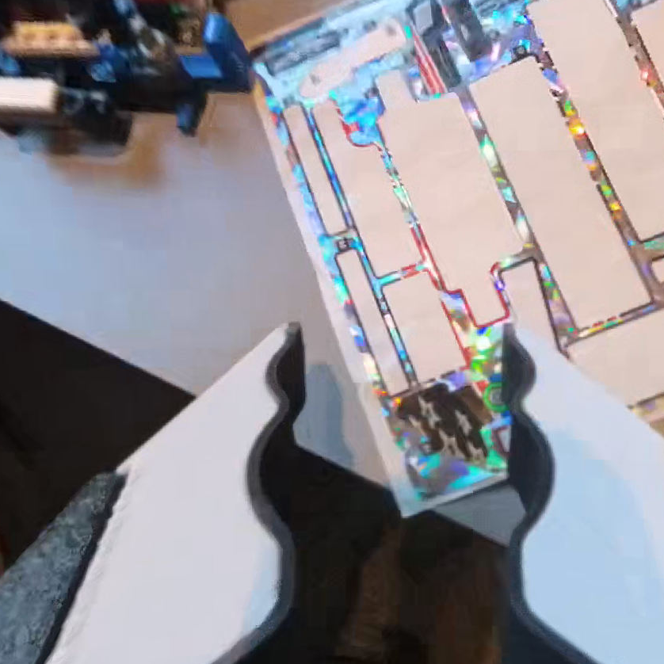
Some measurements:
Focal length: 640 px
front-most of the point at (x=423, y=243), the point at (x=658, y=541): The point at (x=658, y=541).
front-most of the point at (x=115, y=75), the point at (x=131, y=548): The point at (x=131, y=548).
front-most of the point at (x=79, y=353), the point at (x=612, y=483): The point at (x=612, y=483).
depth at the point at (x=581, y=444): 9.3 cm.
line length the point at (x=581, y=444) to the point at (x=79, y=353): 23.1 cm.
Euclidean distance the point at (x=423, y=243) to the point at (x=115, y=75): 10.6 cm.
